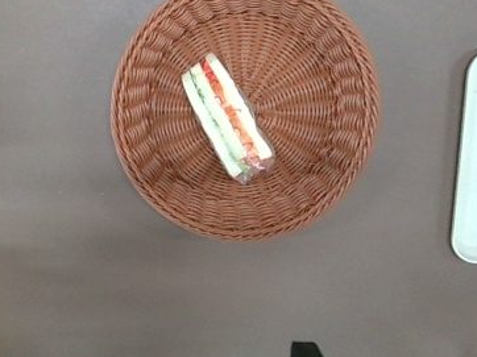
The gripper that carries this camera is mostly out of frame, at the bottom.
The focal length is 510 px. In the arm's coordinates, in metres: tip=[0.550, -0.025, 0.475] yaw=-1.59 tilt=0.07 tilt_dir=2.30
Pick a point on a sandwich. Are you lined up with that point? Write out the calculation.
Sandwich: pixel (225, 119)
Going straight down, the gripper lands at: (187, 148)
Offset right in the image ≈ 0.042 m
Offset up in the image ≈ 0.042 m
Image right, in the arm's axes = (cos(yaw), sin(yaw)) = (cos(-1.59), sin(-1.59)) = (-0.019, -1.000)
Image up, in the arm's axes = (-sin(yaw), cos(yaw)) = (1.000, -0.019)
Move = offset right · image right + offset up · image up = 0.042 · (-0.019, -1.000) + 0.042 · (1.000, -0.019) = (0.041, -0.043) m
Target = tip + move = (0.550, -0.025) + (0.041, -0.043) = (0.591, -0.068) m
Length of the move = √(0.041² + (-0.043)²) = 0.059 m
Lined up (within 0.02 m)? 0.059 ≥ 0.02, so no
